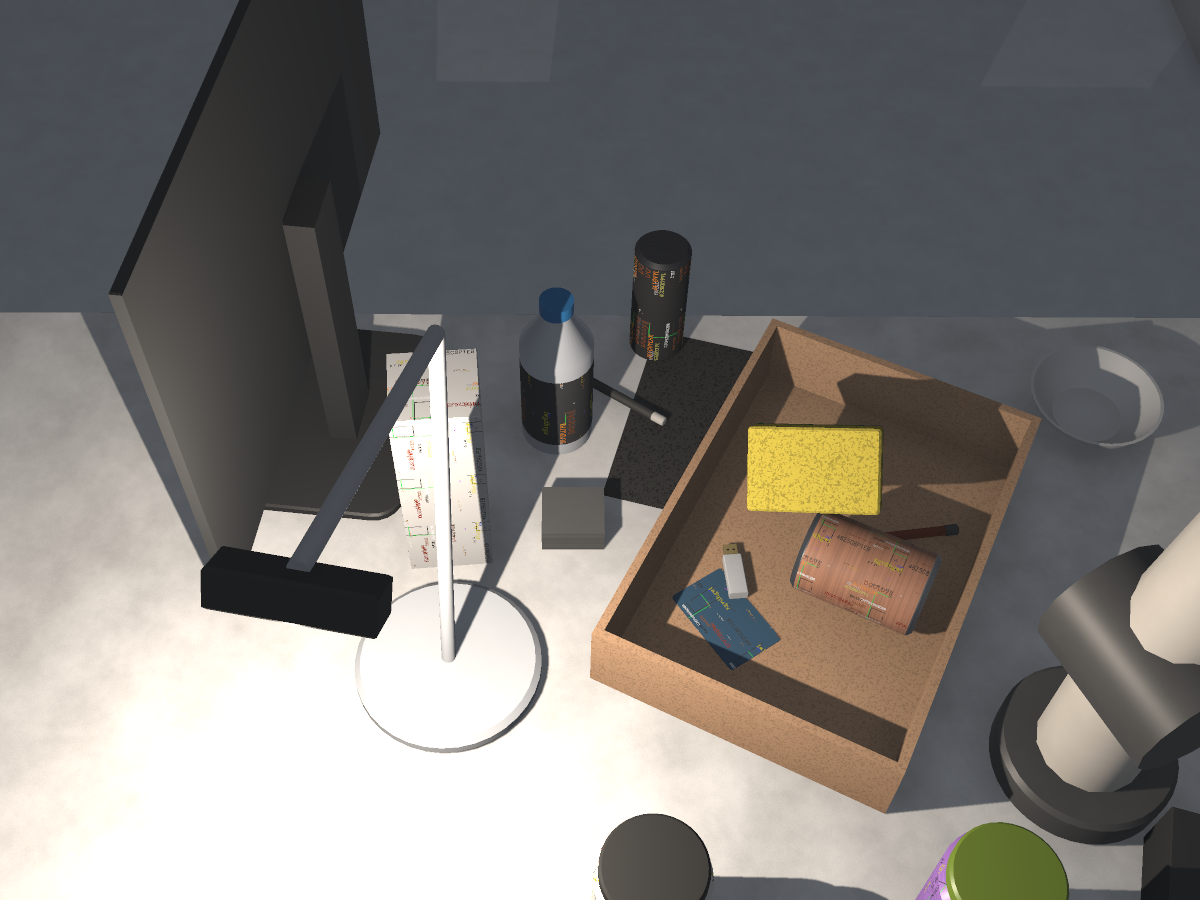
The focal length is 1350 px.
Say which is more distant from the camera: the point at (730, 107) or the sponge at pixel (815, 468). point at (730, 107)
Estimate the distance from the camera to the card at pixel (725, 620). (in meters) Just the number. 1.16
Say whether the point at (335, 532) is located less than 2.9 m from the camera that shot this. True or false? true
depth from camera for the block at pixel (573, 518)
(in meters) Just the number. 1.19
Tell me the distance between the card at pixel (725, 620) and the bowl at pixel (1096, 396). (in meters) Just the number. 0.46
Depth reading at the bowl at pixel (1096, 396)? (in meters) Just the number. 1.32
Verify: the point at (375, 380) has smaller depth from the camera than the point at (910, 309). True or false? true
